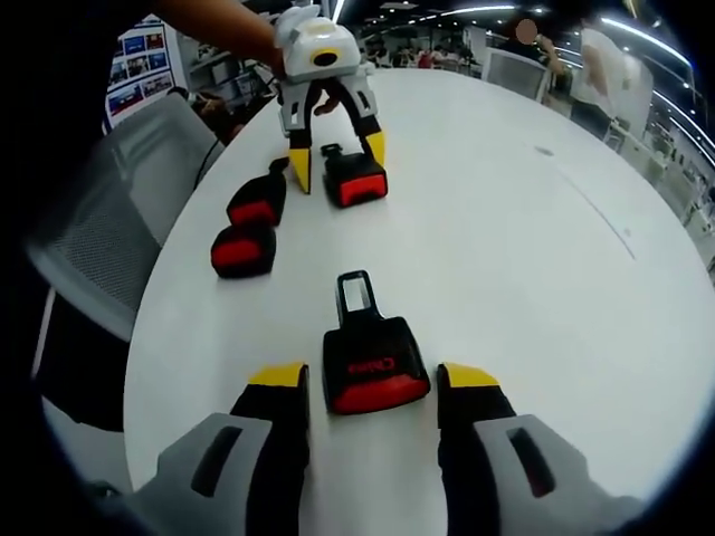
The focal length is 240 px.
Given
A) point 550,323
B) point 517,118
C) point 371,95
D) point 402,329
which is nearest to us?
point 402,329

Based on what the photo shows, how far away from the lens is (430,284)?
17.1cm

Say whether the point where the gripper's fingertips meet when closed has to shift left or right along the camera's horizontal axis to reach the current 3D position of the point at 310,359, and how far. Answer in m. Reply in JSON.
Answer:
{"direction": "left", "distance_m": 0.039}

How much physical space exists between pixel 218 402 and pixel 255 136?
515 millimetres

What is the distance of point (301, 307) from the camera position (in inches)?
6.54

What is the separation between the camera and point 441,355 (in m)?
0.14

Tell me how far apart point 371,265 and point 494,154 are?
29.0cm

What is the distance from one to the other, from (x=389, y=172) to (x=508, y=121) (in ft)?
1.39

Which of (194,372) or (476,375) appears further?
(194,372)

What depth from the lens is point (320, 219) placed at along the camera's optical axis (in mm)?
226

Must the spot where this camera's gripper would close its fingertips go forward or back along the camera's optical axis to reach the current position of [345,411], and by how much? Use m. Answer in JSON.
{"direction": "back", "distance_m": 0.023}

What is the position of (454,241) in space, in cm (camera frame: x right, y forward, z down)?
(7.9, 19.6, -2.2)

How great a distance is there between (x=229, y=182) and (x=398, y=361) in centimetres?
34.8

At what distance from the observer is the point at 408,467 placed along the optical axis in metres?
0.10

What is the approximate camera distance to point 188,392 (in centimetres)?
12.2

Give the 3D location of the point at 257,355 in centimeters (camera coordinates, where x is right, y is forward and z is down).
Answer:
(-7.3, 14.3, 6.1)

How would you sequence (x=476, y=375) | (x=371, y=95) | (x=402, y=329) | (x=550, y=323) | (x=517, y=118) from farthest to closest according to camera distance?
(x=517, y=118), (x=371, y=95), (x=550, y=323), (x=402, y=329), (x=476, y=375)

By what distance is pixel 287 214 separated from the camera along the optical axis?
23.6 cm

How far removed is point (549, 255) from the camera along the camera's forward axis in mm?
179

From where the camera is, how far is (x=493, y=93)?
0.64 meters

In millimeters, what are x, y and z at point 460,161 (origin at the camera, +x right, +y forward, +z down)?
(136, 288, -147)

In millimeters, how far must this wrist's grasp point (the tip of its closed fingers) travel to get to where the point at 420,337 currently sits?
42

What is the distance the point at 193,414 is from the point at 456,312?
206 millimetres

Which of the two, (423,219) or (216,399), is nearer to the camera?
(216,399)

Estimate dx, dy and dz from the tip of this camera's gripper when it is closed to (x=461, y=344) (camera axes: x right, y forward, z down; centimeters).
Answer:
(6.0, 1.5, -1.1)

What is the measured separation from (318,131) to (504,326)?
1.437 ft
